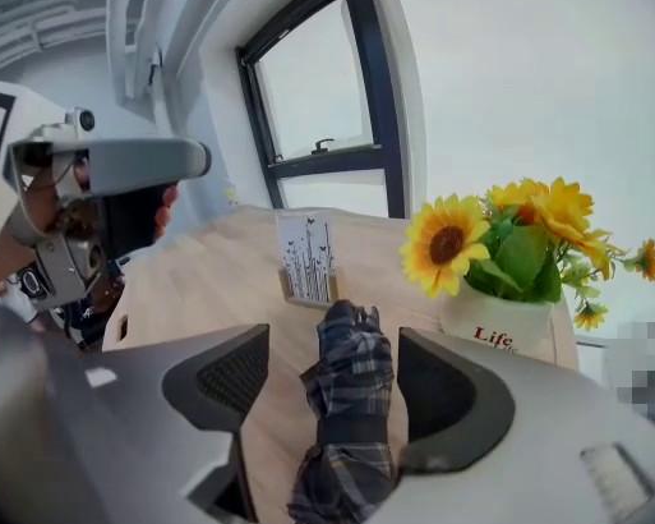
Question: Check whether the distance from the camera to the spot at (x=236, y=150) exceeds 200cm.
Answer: no

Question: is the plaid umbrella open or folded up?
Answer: folded up

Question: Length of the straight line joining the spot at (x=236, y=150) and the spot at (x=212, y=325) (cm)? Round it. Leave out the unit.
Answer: 112

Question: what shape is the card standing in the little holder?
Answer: the card is rectangular.

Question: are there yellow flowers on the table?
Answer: yes, there are yellow flowers in a white pot on the table.

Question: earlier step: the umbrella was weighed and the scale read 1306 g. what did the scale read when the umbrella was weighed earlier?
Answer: the scale read 1306 g.

